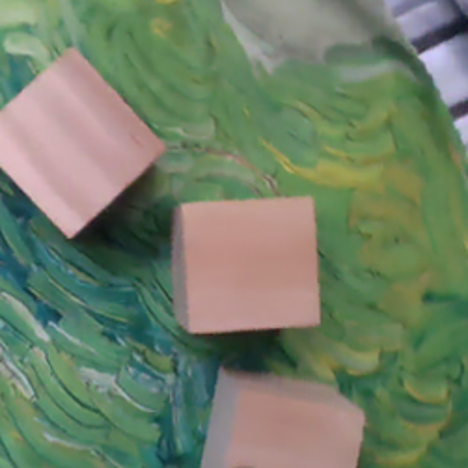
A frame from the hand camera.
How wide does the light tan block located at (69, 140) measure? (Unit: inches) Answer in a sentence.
In reality, the light tan block located at (69, 140) is 2.3 in wide.
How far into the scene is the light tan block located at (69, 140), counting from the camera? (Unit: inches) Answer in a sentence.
The estimated depth of the light tan block located at (69, 140) from the camera is 14.3 in.
